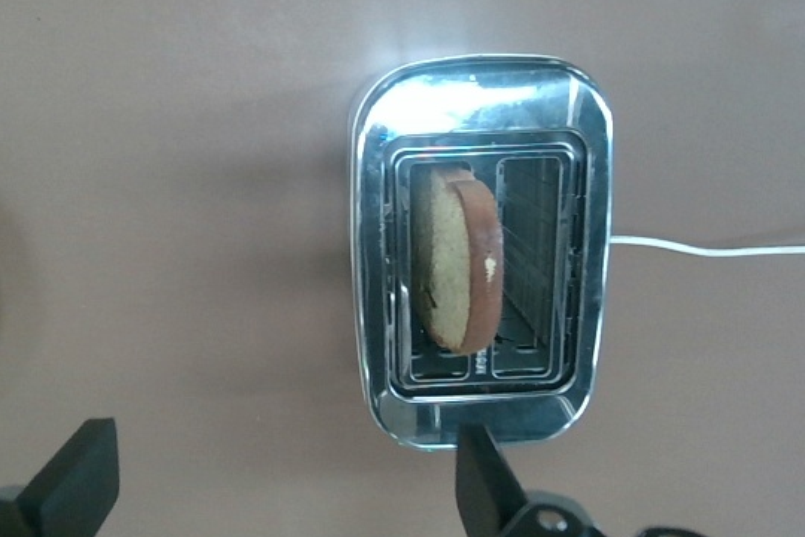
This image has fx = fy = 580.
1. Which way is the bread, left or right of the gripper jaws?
Right
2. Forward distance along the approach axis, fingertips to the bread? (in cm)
Approximately 15.6 cm
